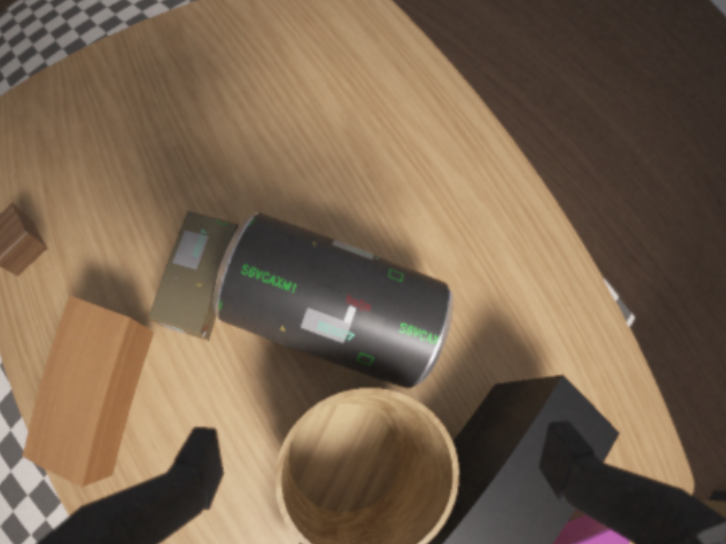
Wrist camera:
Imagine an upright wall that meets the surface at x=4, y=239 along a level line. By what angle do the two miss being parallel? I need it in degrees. 89°
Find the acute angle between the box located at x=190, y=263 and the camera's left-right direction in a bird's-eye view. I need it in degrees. 77°
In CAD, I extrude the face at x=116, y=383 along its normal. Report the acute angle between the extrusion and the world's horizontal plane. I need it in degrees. 1°
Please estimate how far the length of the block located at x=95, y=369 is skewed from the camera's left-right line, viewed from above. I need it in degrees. 75°
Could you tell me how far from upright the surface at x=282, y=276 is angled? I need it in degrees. 80°
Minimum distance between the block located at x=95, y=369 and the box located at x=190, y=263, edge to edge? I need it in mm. 6 millimetres
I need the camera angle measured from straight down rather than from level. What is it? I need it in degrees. 20°
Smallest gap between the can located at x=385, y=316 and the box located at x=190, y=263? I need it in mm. 5 millimetres
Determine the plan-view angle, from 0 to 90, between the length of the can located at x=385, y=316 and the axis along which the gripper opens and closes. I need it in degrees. 19°
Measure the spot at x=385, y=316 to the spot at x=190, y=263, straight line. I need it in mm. 117 millimetres
